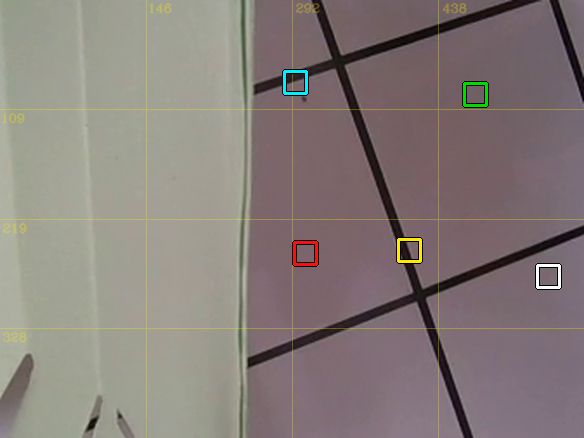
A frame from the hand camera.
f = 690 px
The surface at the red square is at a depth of 274mm.
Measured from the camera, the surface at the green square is 297mm away.
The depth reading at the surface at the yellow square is 285mm.
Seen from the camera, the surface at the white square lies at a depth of 299mm.
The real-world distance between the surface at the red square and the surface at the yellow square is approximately 44mm.
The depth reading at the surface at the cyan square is 278mm.
